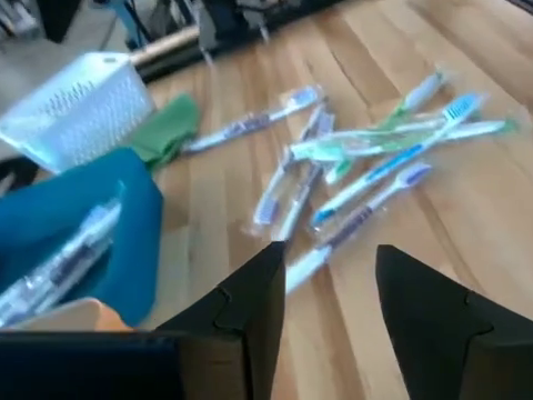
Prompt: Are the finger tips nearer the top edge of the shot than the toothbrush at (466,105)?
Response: No

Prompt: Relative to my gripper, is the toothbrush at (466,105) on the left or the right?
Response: Right

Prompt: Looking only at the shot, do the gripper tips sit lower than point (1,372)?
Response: No

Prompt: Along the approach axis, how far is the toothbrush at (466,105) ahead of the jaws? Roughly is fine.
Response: Approx. 27 centimeters

